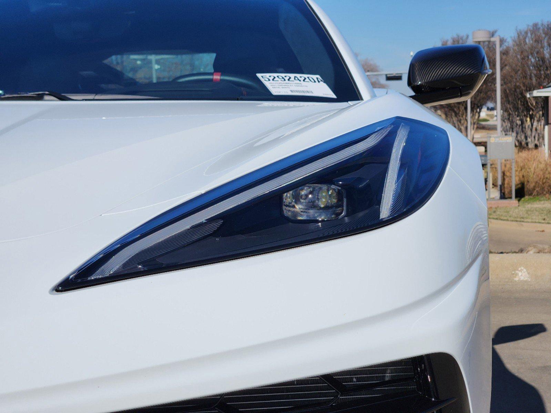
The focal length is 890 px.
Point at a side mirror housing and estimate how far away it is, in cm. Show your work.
Pixel: (447, 73)
Opposite edges: (408, 85), (487, 61)
Span in pixels = √((487 − 408)² + (85 − 61)²) = 83 px
Physical span ≈ 20.0 cm
Depth = focal length × physical span / span in pixels = 890 × 20.0 / 83 = 214.5 cm
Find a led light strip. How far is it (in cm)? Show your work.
Pixel: (236, 202)
Opposite edges: (89, 277), (408, 129)
Span in pixels = √((408 − 89)² + (277 − 129)²) = 352 px
Physical span ≈ 55.8 cm
Depth = focal length × physical span / span in pixels = 890 × 55.8 / 352 = 141.1 cm
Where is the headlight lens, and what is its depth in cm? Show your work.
Pixel: (287, 202)
Opposite edges: (55, 288), (447, 147)
Span in pixels = √((447 − 55)² + (288 − 147)²) = 417 px
Physical span ≈ 66.5 cm
Depth = focal length × physical span / span in pixels = 890 × 66.5 / 417 = 141.9 cm
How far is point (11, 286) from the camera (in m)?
1.324
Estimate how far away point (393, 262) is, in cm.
138.2
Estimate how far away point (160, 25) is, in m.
2.084
